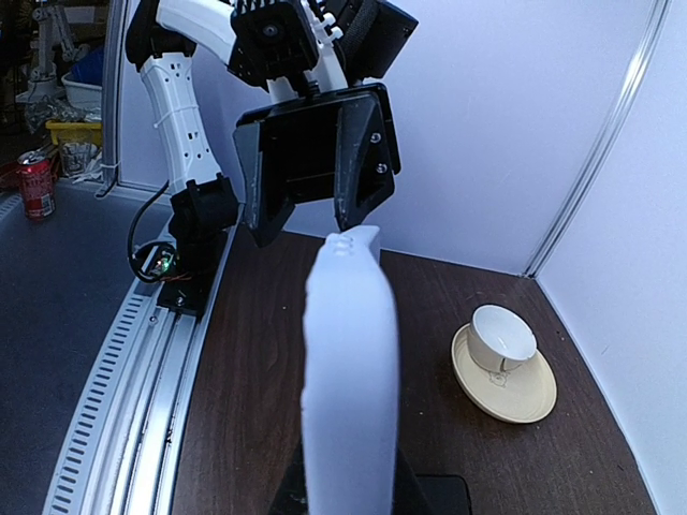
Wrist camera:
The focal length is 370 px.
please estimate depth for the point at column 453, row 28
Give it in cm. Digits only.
53.5
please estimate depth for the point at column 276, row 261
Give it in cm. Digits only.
60.7
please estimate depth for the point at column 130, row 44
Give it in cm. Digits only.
37.4
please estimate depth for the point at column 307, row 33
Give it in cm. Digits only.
16.2
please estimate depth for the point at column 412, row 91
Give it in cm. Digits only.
60.3
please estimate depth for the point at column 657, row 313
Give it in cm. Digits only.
49.6
